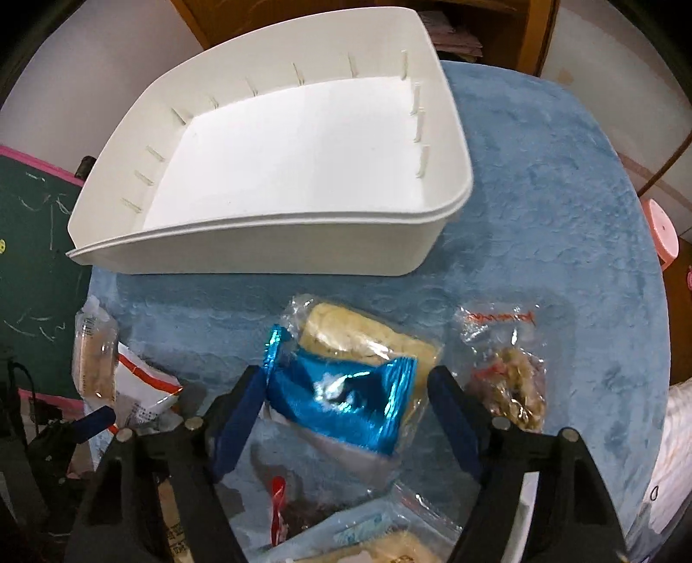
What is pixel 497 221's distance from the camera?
0.15m

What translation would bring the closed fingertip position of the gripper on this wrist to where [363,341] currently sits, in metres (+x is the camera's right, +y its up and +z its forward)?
(0.006, 0.017, -0.009)

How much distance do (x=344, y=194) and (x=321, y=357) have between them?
0.12 m

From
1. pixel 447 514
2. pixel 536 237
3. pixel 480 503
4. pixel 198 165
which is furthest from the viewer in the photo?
pixel 198 165

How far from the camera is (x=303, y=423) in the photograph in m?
0.10

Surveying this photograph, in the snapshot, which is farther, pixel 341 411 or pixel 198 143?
pixel 198 143

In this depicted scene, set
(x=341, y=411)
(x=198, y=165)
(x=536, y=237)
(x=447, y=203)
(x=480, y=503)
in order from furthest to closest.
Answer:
(x=198, y=165)
(x=536, y=237)
(x=341, y=411)
(x=447, y=203)
(x=480, y=503)

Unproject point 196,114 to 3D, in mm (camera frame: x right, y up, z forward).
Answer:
(-202, 246, 248)

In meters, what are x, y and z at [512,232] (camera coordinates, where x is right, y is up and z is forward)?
(0.113, 0.045, 0.151)

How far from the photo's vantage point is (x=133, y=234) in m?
0.10

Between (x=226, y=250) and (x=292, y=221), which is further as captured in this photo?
(x=226, y=250)

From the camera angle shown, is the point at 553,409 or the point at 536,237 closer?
the point at 553,409

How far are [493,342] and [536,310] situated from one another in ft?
0.14

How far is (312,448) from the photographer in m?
0.15

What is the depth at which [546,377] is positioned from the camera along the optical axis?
12.8cm

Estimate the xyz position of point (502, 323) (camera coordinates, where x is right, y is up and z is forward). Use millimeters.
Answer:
(89, -14, 132)

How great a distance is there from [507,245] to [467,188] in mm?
101

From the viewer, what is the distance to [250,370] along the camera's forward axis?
99mm

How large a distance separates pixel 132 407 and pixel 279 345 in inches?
4.87

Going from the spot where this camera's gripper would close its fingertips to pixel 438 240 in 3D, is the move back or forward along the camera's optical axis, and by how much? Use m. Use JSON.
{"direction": "forward", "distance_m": 0.031}

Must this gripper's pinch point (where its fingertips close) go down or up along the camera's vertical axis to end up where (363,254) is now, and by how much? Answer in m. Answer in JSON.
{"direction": "up", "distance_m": 0.056}

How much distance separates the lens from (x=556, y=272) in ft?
0.46

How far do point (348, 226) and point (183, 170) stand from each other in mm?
258

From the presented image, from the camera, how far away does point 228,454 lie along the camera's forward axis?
66mm

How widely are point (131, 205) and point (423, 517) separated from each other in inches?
14.75

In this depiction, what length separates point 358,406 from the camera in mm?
95

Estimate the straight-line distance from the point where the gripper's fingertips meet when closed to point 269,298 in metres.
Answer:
0.08
